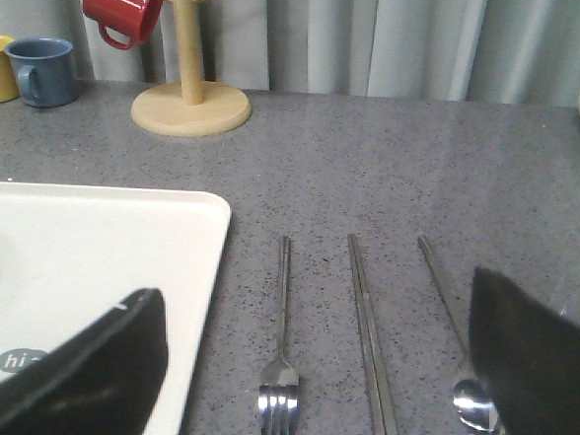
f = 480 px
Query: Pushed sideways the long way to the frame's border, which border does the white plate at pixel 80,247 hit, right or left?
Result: Right.
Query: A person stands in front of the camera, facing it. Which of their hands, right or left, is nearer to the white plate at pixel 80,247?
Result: Right.
